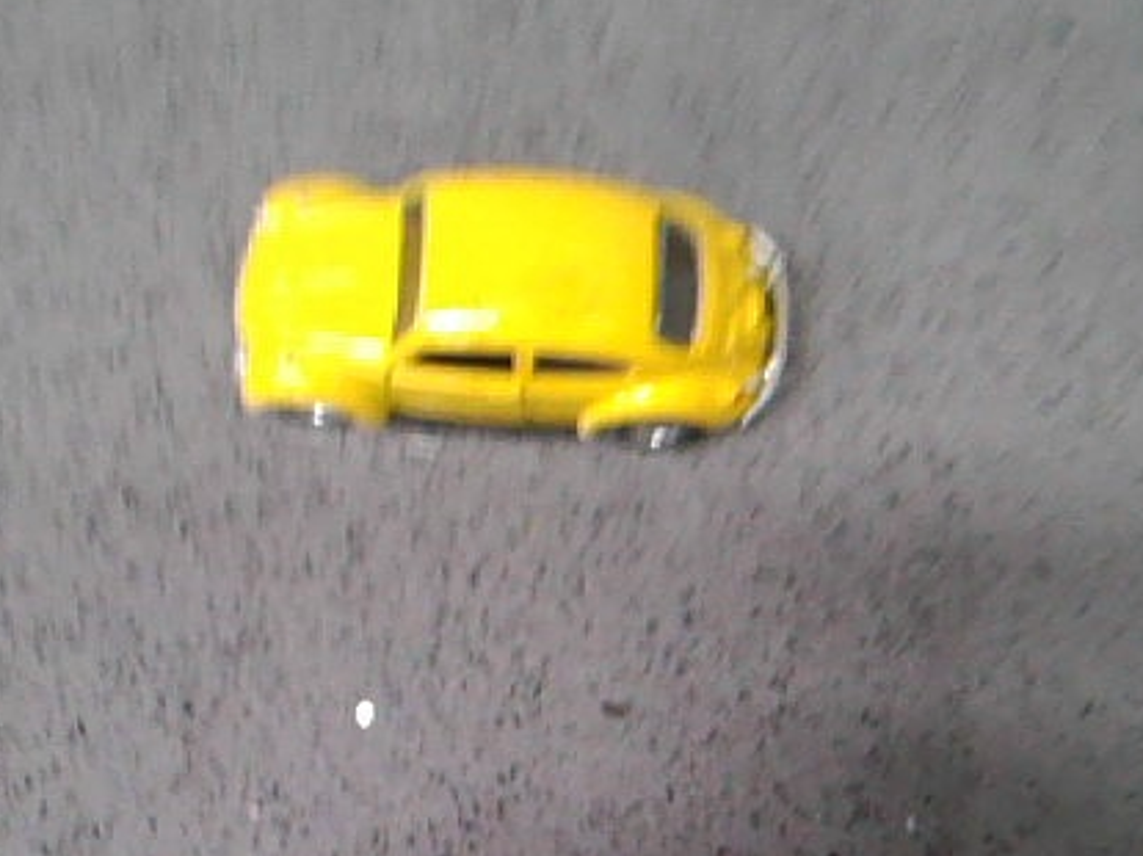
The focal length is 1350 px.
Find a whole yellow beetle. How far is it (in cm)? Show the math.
Position in the image: (506, 310)
Edges: (239, 284), (787, 321)
Span in pixels = √((787 - 239)² + (321 - 284)²) = 549 px
Physical span ≈ 11.0 cm
Depth = focal length · physical span / span in pixels = 1350 · 11.0 / 549 = 27.0 cm
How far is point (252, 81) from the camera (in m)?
0.302
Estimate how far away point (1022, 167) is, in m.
0.289
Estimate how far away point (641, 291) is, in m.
0.249
